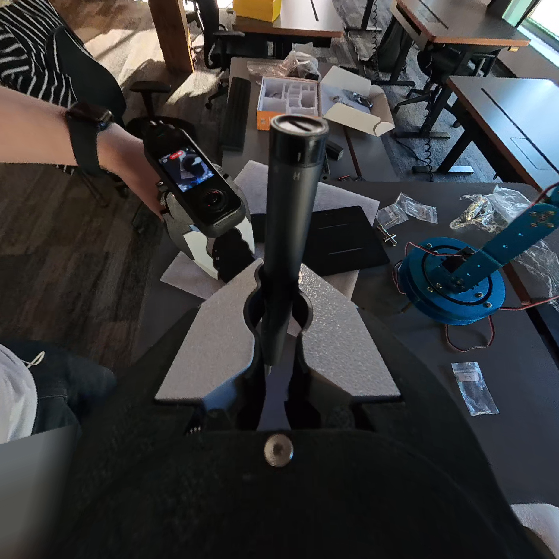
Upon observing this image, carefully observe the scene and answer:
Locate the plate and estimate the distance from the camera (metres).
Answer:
(344, 239), 0.420 metres

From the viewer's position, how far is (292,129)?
0.220ft

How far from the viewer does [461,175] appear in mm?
2180

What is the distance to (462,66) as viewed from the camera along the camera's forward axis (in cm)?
191.4

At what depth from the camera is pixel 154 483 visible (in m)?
0.046

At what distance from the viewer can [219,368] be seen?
0.072 m

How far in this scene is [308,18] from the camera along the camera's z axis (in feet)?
5.709

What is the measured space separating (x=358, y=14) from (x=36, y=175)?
5.214m

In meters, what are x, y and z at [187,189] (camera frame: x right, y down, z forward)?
(-0.077, -0.075, 0.206)

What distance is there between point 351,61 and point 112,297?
12.892 ft

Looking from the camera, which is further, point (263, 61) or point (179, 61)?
point (179, 61)

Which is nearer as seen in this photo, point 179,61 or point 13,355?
point 13,355

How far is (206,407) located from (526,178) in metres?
1.725

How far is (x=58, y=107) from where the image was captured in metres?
0.239

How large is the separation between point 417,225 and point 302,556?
1.658 ft

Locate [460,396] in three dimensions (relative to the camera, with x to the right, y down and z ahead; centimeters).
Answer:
(23.7, 15.3, 31.3)

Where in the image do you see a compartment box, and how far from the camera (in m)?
[291,98], 1.182 m

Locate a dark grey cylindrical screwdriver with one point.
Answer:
(288, 211)

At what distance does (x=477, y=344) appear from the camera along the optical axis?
1.138 feet

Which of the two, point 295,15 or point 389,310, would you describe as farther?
point 295,15
